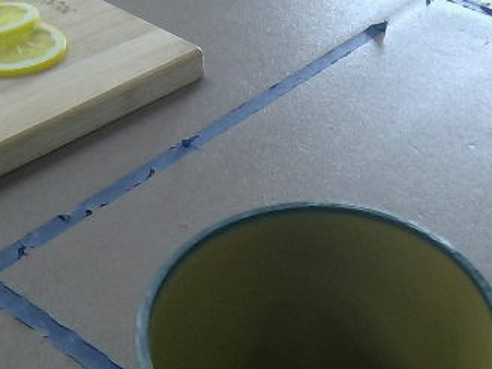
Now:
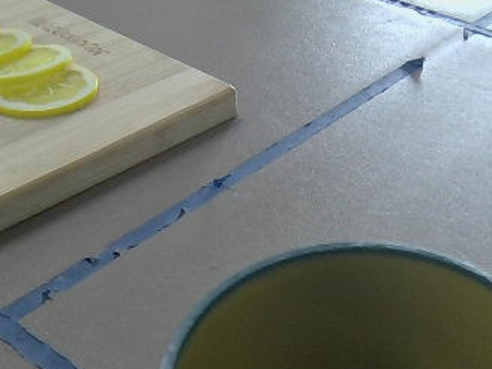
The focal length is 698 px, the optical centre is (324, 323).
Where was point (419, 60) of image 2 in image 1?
[382, 24]
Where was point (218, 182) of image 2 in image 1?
[186, 142]
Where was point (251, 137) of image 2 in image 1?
[218, 98]
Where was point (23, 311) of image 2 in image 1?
[0, 266]
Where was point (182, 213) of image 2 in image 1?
[151, 173]
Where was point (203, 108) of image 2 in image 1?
[170, 69]
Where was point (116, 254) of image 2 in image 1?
[88, 211]
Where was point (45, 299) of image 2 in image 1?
[21, 254]
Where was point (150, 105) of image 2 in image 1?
[119, 66]
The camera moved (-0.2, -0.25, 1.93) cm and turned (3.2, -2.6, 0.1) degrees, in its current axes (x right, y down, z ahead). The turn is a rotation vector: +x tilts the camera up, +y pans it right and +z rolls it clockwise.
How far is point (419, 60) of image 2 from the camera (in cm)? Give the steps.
Match in image 1: (382, 24)
Lens distortion: small
Corrected for the turn = (382, 24) rotated by (-3.2, 2.6, -0.1) degrees = (412, 68)
Shift in y = 68 - 60 = 8 px, too small to triangulate
Depth: about 45.7 cm
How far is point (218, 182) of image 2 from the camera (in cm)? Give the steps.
Match in image 1: (186, 142)
Lens distortion: small
Corrected for the turn = (186, 142) rotated by (-3.2, 2.6, -0.1) degrees = (220, 185)
Shift in y = 185 - 182 = 3 px, too small to triangulate
Depth: about 34.6 cm
